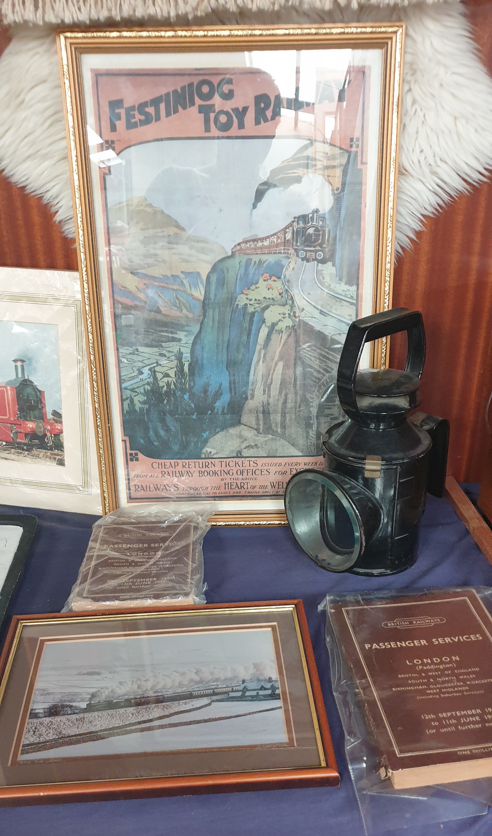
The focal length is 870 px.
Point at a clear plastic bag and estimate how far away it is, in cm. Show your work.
Location: (143, 558)
Endpoints: (64, 606), (208, 526)
Size in pixels = √((208 - 64)² + (606 - 526)²) = 165 px
Real size ≈ 20.3 cm
Depth = focal length × real size / size in pixels = 870 × 20.3 / 165 = 107.0 cm
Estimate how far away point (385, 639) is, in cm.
95.5
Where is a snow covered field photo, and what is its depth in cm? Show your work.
Location: (155, 695)
Endpoints: (32, 707), (278, 682)
Size in pixels = √((278 - 32)² + (707 - 682)²) = 247 px
Real size ≈ 25.6 cm
Depth = focal length × real size / size in pixels = 870 × 25.6 / 247 = 90.2 cm
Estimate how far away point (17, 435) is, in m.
1.22
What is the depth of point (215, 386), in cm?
114.7
